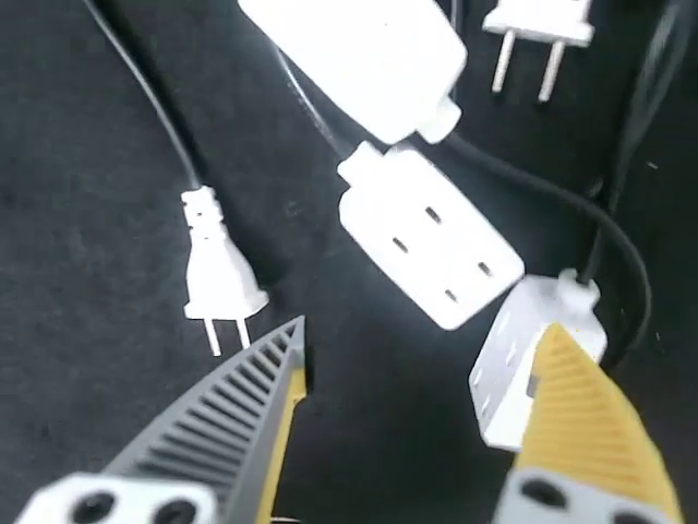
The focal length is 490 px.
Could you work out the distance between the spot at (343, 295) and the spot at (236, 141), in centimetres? 5.9
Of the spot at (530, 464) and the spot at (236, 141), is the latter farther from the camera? Yes
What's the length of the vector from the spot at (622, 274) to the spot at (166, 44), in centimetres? 15.2
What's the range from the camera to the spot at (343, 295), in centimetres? 16.2
